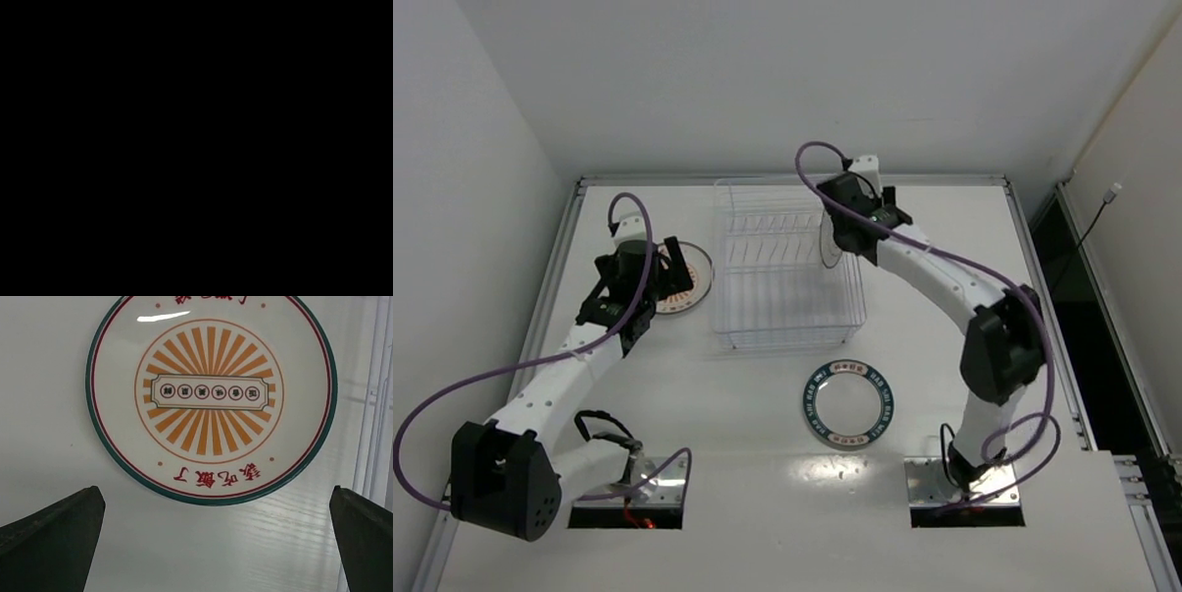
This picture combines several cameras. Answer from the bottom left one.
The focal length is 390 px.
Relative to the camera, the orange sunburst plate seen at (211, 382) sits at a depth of 12.6 in.
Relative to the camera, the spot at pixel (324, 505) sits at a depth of 12.2 in.
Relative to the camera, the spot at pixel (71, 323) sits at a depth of 13.1 in.
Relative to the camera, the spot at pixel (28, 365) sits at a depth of 12.9 in.
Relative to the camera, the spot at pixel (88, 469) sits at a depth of 12.3 in.
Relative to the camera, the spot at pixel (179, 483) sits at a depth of 11.7 in.
